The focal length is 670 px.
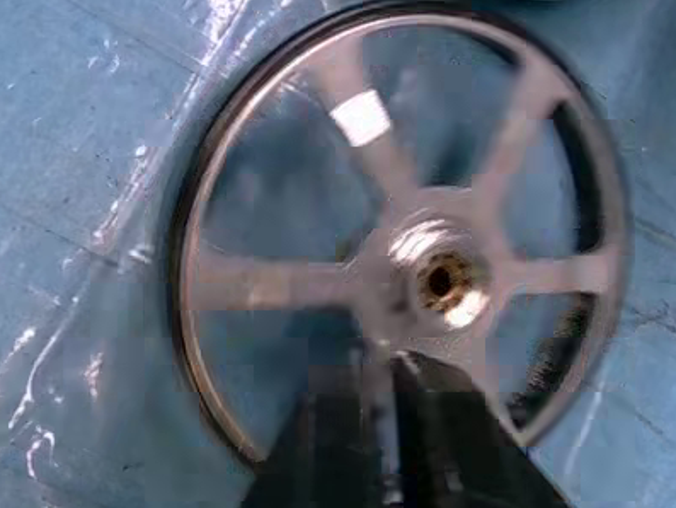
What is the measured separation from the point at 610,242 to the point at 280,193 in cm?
6.3

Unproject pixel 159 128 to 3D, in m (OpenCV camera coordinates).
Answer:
(-0.032, -0.022, 0.120)

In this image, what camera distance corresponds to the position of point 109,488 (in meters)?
0.111

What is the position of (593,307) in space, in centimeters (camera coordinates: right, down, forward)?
(4.9, 1.1, 13.2)

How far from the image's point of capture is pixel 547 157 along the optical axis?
140 millimetres

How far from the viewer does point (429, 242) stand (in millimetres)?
102

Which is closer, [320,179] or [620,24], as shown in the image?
[320,179]

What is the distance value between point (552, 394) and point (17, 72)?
4.46 inches

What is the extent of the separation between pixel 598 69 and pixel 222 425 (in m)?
0.107

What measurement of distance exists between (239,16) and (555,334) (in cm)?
8.6

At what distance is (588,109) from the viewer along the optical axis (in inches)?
5.03

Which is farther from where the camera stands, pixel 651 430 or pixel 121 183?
pixel 651 430

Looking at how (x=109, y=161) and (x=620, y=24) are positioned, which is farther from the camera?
(x=620, y=24)

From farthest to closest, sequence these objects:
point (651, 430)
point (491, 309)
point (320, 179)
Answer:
point (651, 430)
point (320, 179)
point (491, 309)

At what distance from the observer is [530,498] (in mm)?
68

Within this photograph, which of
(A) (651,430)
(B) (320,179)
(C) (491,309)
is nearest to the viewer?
(C) (491,309)

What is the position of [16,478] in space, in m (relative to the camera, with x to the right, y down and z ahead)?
(-0.054, 0.038, 0.108)

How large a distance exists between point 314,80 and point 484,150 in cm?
3.9

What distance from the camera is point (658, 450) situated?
148 mm

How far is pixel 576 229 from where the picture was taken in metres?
0.142

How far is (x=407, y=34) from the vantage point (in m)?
0.133

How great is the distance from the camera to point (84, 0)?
0.119m
